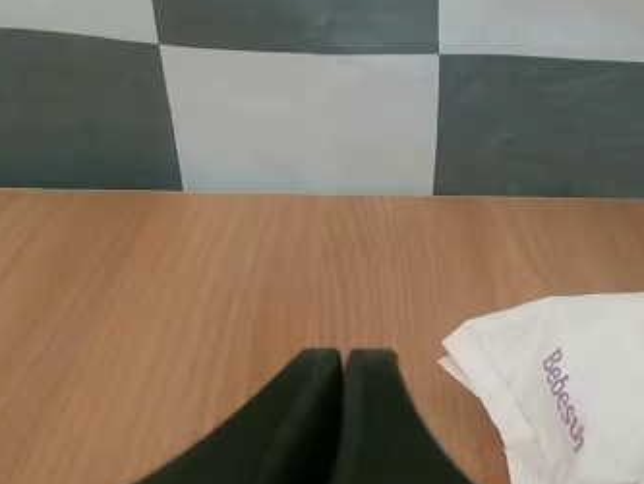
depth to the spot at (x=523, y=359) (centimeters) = 26.6
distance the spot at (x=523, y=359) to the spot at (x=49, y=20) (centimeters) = 31.8
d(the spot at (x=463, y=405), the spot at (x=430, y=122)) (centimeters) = 18.6
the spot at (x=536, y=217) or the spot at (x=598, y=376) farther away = spot at (x=536, y=217)
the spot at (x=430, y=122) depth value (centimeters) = 43.7
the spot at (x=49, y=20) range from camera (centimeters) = 42.7
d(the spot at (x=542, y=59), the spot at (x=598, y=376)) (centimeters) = 23.9
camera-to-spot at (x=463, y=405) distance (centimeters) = 31.3
